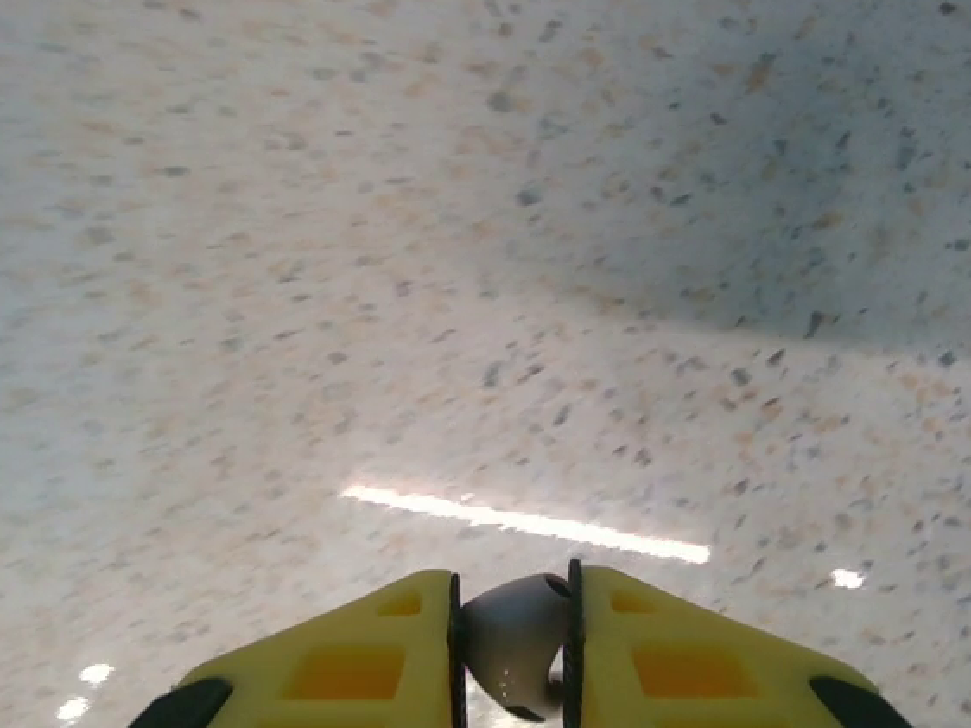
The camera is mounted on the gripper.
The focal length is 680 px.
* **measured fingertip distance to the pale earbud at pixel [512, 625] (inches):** 0.5
